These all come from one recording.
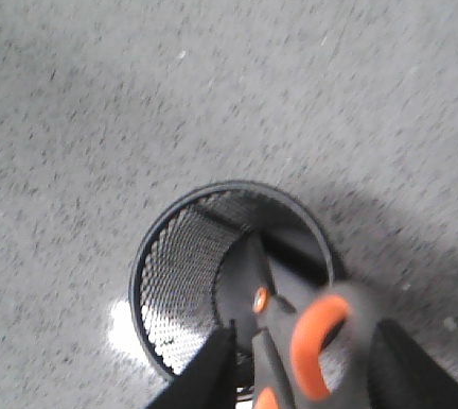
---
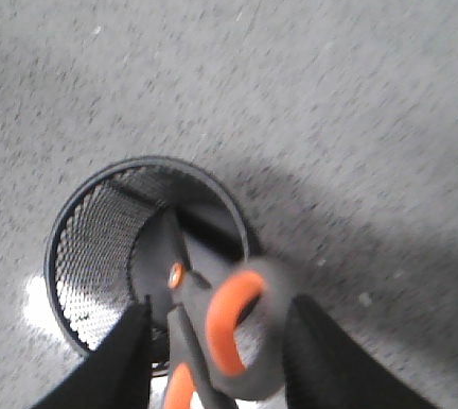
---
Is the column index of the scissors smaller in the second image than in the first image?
Yes
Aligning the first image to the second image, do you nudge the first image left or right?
Left
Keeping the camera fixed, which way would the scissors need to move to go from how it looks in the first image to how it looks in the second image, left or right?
Left
